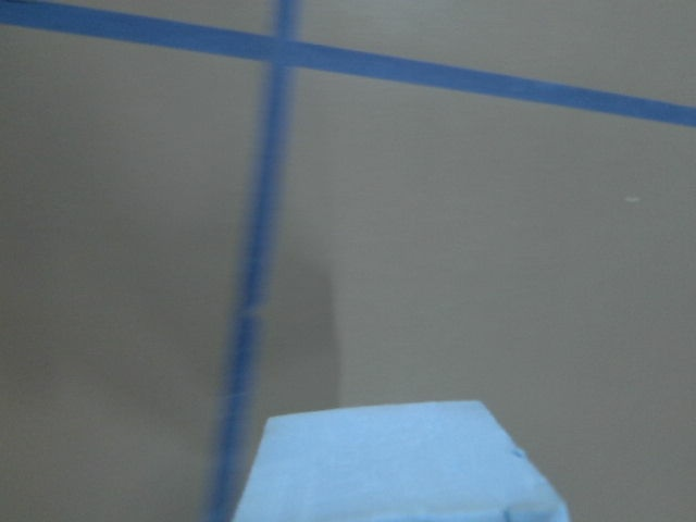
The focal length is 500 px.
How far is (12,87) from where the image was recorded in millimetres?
177

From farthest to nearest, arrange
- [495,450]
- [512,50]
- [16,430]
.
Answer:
[512,50] → [16,430] → [495,450]

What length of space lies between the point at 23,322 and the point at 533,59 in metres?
0.23

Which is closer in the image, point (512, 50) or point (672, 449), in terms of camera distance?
point (512, 50)

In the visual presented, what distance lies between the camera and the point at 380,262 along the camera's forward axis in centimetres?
21.3

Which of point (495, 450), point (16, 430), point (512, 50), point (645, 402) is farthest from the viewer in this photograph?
point (645, 402)

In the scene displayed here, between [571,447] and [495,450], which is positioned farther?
[571,447]

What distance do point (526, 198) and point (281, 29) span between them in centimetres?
12.8

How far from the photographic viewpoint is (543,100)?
0.23 metres

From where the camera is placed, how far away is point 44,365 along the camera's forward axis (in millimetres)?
185

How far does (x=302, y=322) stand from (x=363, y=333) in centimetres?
2.7

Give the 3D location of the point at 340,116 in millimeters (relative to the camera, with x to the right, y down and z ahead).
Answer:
(-3, -60, 206)

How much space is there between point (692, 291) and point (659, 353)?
0.04 m

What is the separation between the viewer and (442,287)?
221mm

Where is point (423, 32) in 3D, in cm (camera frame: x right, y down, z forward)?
(3.2, -9.8, 21.3)

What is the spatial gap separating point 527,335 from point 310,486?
0.492 ft

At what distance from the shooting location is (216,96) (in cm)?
19.4

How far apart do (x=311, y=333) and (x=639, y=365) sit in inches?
6.54

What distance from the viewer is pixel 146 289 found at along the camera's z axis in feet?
0.63

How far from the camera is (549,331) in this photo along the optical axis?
9.26 inches

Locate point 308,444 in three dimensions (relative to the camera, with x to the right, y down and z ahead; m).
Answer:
(-0.011, 0.048, 0.134)

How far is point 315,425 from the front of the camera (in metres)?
0.14

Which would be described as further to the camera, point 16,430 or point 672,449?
point 672,449
